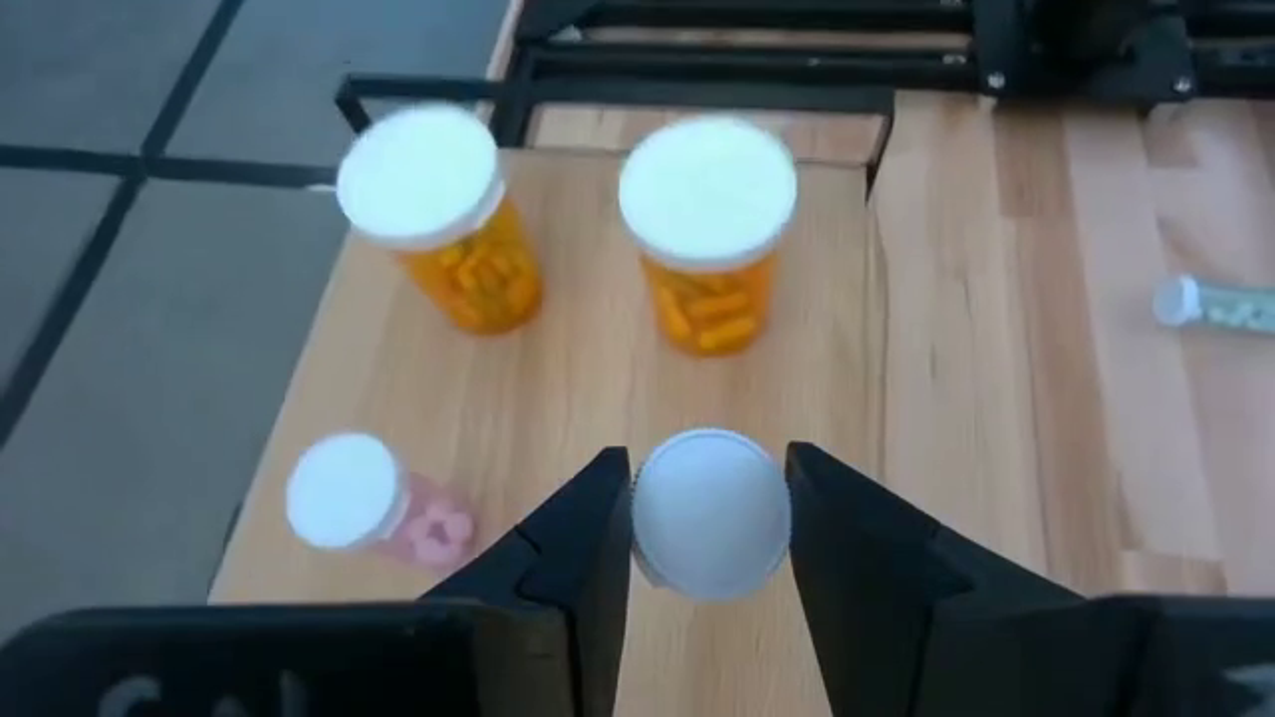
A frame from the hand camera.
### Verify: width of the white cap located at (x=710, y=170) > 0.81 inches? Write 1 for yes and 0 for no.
1

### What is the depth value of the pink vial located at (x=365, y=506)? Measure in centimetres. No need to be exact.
14 centimetres.

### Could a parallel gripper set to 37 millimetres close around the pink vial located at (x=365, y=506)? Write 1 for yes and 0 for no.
1

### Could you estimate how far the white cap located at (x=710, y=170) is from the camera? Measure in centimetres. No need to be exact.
16 centimetres.

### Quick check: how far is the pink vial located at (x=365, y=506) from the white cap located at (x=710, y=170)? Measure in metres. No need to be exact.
0.12 metres.

